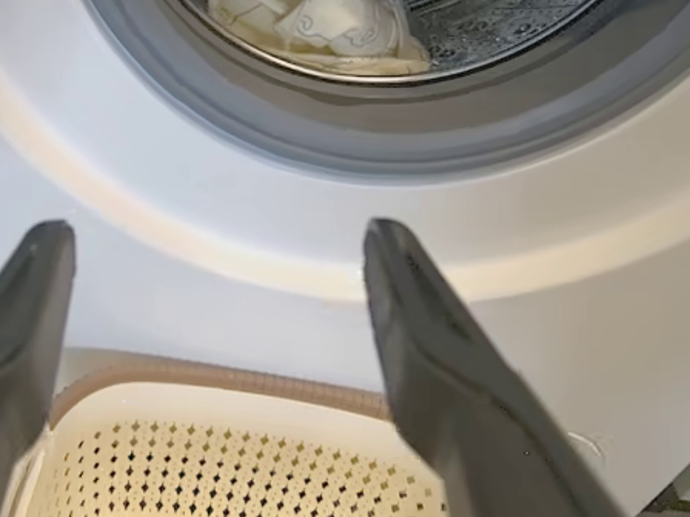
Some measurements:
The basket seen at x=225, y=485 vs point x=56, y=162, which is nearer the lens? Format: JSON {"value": "point x=56, y=162"}
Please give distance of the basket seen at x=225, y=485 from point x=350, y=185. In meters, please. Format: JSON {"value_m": 0.258}
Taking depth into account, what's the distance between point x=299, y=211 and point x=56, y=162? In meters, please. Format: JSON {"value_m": 0.138}
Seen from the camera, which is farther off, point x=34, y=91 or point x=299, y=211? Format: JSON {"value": "point x=299, y=211"}
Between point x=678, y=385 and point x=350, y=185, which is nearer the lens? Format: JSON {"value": "point x=350, y=185"}
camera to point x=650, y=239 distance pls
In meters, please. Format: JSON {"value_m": 0.433}
